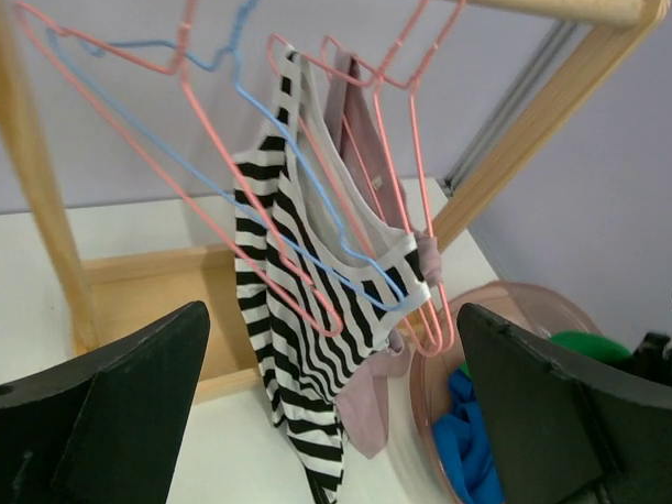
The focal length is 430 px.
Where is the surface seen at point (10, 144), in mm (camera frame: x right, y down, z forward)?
(-206, -68, 272)

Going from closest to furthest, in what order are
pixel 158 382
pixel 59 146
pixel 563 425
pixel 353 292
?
pixel 563 425 < pixel 158 382 < pixel 353 292 < pixel 59 146

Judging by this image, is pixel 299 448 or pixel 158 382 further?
pixel 299 448

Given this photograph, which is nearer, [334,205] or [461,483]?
[334,205]

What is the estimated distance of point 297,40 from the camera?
0.634m

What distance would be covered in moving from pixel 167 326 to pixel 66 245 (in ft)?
1.075

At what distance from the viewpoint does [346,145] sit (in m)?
0.491

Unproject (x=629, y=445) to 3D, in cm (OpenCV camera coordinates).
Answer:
(4.3, 2.8, 6.2)

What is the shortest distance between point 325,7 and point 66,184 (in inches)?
19.25

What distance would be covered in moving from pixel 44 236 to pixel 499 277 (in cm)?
88.5

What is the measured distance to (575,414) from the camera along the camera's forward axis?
2.97 inches

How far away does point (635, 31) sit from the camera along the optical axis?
1.321 feet

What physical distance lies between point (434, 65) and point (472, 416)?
24.11 inches

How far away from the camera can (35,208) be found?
1.060 ft

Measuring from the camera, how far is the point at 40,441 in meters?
0.064

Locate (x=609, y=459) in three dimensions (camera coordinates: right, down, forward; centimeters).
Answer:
(4.3, 3.3, 6.6)

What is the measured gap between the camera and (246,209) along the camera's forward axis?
1.893 feet

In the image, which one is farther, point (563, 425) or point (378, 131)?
point (378, 131)

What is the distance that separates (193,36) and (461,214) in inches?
17.71

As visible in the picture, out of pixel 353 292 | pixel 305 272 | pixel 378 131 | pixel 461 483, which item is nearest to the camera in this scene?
pixel 353 292

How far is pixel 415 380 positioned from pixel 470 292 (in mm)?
172

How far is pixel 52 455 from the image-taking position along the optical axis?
0.067 meters

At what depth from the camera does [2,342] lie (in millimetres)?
584
